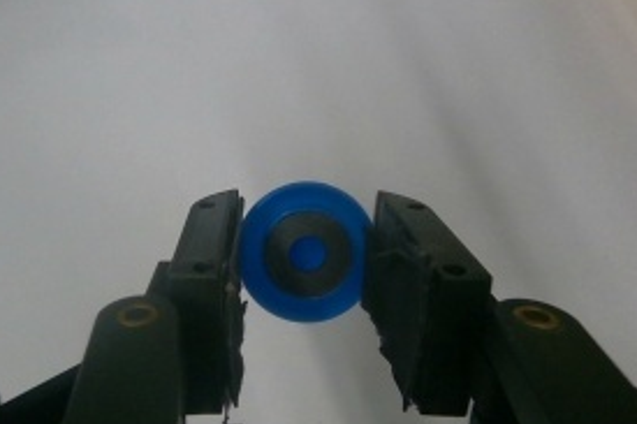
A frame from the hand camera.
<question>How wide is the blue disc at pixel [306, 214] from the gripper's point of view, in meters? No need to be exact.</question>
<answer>Roughly 0.02 meters.</answer>
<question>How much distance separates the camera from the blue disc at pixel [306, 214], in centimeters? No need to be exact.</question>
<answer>I'd say 9 centimeters.</answer>
